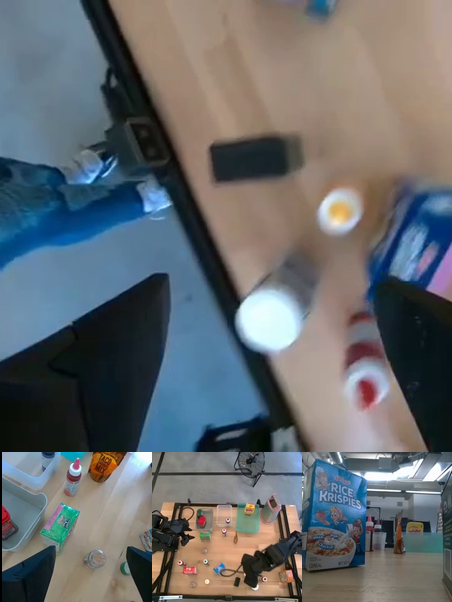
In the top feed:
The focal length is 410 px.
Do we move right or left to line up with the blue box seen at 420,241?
Should be right.
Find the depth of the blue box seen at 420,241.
Somewhere near 225 mm.
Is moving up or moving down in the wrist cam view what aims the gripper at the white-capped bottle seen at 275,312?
Move the hand down.
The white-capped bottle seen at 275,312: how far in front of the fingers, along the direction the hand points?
Roughly 147 mm ahead of the tips.
